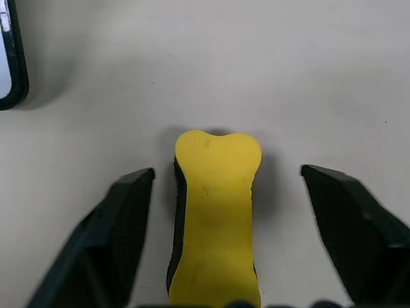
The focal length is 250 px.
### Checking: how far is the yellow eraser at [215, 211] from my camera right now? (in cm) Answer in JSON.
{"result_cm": 9.3}

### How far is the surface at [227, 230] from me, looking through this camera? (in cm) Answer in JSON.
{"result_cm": 9.1}

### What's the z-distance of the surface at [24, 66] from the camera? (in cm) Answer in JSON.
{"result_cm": 10.2}

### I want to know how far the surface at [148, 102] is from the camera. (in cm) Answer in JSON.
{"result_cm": 12.0}

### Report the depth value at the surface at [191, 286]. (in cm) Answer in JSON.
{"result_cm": 8.5}

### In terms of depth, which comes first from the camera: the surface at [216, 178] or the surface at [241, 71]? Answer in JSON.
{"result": "surface at [216, 178]"}

